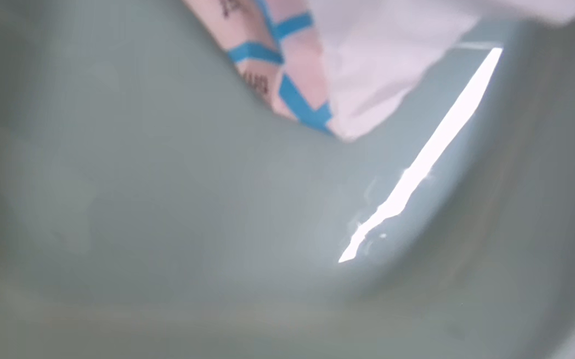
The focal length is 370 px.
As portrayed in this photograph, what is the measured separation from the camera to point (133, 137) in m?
0.078

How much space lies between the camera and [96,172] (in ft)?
0.259

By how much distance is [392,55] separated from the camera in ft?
0.240

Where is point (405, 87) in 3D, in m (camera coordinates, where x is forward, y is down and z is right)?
(0.078, -0.015, 0.020)

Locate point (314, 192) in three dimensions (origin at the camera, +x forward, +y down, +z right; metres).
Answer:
(0.086, 0.003, 0.005)

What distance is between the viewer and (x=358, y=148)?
0.084m

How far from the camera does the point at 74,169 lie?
78 millimetres

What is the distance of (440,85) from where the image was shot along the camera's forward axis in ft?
0.268

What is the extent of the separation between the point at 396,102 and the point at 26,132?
79 mm

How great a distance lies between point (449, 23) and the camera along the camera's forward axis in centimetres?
7.4

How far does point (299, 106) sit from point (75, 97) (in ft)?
0.157

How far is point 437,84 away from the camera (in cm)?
8.1

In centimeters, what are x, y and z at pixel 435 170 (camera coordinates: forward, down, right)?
(9.0, -0.1, 3.1)

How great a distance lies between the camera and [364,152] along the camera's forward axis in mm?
84
